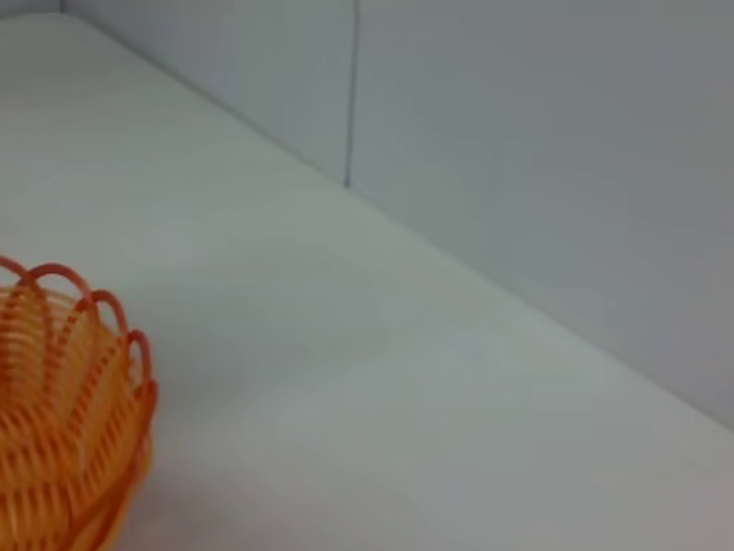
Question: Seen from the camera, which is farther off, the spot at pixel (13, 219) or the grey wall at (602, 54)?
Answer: The spot at pixel (13, 219).

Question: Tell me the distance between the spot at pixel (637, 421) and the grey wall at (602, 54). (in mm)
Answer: 155 mm.

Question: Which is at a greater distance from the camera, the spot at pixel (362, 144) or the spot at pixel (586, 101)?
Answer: The spot at pixel (362, 144).

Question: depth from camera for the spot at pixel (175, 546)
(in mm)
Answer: 401 mm.

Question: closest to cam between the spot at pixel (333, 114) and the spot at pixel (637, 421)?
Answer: The spot at pixel (637, 421).

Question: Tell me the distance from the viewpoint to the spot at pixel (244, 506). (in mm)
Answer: 420 mm.

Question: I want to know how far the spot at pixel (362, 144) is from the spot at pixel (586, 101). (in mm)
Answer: 172 mm.

